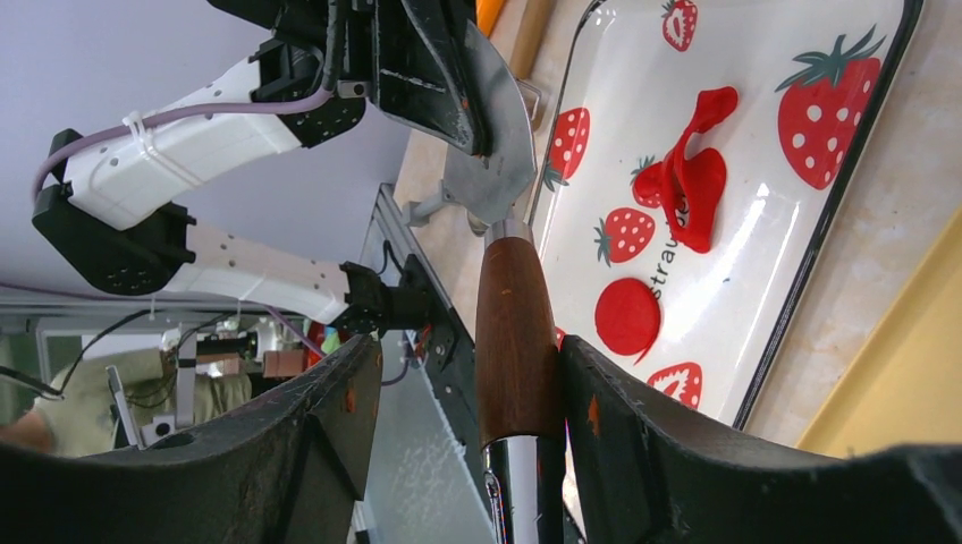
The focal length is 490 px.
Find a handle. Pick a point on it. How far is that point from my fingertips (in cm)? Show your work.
Where the fingertips would meet: at (468, 343), depth ≈ 14.9 cm
Handle: at (515, 362), depth ≈ 13.2 cm
Forward = object depth - fingertip depth = 13.2 - 14.9 = -1.7 cm
Right of the fingertips ≈ 1.3 cm
Down from the fingertips ≈ 0.3 cm
Total distance = √(forward² + right² + down²) = √((-1.7)² + 1.3² + 0.3²) = 2.2 cm
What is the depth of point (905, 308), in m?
0.24
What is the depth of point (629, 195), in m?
0.41
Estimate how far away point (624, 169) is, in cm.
41.1
